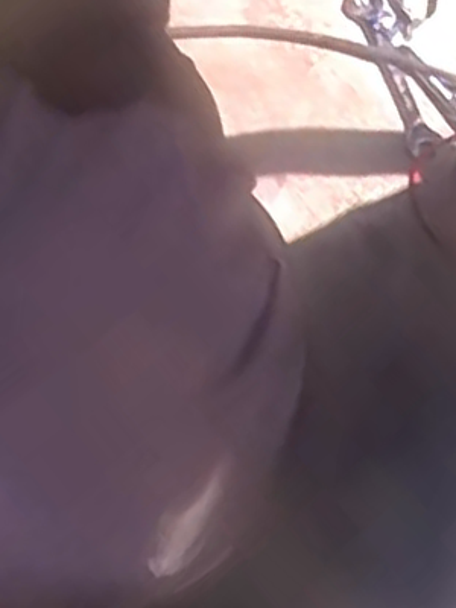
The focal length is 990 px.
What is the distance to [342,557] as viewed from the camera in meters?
0.668

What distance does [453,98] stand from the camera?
0.719m

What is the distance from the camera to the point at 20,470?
246mm

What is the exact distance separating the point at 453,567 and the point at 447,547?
0.044 feet

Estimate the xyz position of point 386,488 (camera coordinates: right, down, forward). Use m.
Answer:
(0.107, 0.124, 0.665)

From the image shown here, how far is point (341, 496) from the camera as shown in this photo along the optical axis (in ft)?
2.219

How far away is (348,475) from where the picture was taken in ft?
2.220

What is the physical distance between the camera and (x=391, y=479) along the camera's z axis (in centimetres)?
66.4

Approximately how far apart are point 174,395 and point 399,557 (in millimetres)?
438

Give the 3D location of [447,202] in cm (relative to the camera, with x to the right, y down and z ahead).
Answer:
(16.1, -7.4, 70.9)

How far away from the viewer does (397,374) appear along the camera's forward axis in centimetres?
67.7

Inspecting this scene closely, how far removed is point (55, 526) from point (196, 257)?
81 millimetres

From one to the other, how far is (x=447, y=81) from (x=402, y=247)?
13.7 centimetres

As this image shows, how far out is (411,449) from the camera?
66.1 cm

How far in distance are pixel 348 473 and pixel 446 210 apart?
0.661 ft

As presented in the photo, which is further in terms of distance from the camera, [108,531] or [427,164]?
[427,164]

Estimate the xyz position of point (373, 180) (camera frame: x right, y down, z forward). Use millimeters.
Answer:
(107, -91, 714)

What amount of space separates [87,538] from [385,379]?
17.94 inches

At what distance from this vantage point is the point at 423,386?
0.668 metres

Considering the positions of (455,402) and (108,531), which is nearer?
(108,531)
